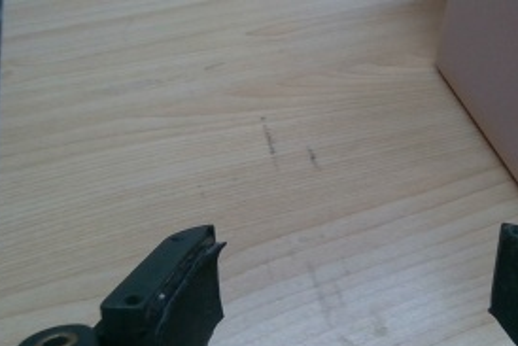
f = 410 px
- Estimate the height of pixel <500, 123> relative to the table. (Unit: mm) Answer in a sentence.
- It's 17 mm up.
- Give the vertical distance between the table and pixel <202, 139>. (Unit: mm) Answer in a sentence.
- Its height is 0 mm.
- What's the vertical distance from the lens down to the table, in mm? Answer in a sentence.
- It's 185 mm up.
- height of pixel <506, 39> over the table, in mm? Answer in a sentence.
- Its height is 52 mm.
